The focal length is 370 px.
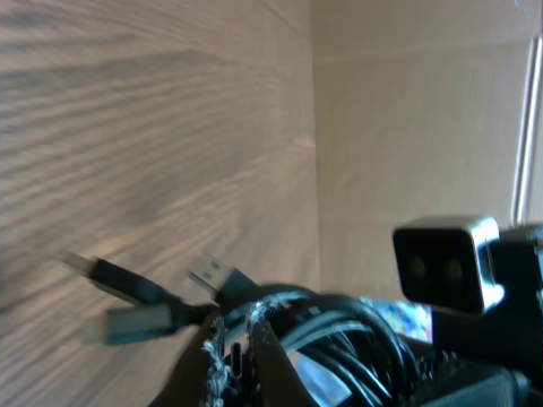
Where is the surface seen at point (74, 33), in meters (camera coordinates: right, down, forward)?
(-0.103, -0.089, 0.184)

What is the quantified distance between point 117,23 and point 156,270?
0.539 feet

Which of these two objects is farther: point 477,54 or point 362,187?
point 362,187

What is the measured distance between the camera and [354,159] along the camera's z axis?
2.898 feet

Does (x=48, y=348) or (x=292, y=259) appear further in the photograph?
(x=292, y=259)

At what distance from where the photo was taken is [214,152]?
35.1 cm

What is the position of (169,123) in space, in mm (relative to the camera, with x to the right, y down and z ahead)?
(-77, -60, 273)

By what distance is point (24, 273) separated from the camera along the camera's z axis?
0.516 ft

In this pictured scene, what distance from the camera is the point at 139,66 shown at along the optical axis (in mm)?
238

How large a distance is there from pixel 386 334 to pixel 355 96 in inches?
30.67

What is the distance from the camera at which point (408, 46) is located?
795mm

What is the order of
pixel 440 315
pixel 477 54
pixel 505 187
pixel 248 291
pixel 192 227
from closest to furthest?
pixel 248 291
pixel 440 315
pixel 192 227
pixel 477 54
pixel 505 187

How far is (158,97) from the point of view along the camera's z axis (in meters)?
0.259

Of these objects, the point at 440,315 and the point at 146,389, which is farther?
the point at 146,389

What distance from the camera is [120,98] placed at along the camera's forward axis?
22.0cm

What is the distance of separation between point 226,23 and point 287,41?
278mm

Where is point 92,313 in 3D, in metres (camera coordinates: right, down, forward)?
(-0.100, 0.062, 0.198)

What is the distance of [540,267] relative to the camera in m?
0.159

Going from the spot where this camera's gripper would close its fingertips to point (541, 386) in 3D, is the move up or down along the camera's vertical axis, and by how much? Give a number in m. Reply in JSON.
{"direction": "down", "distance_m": 0.042}

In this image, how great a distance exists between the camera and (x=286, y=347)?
113 millimetres

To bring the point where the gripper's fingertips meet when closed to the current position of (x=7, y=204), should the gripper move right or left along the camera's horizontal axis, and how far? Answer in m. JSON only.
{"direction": "left", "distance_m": 0.106}

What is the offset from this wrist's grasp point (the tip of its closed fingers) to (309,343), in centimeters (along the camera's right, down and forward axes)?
(2.0, 1.2, 2.7)

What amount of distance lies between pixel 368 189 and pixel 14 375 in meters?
0.823

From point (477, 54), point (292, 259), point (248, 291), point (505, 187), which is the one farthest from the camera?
point (505, 187)

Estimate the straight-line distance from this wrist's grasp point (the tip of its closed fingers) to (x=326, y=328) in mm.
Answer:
38

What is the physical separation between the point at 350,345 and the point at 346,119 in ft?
2.581

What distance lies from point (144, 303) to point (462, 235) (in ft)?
0.452
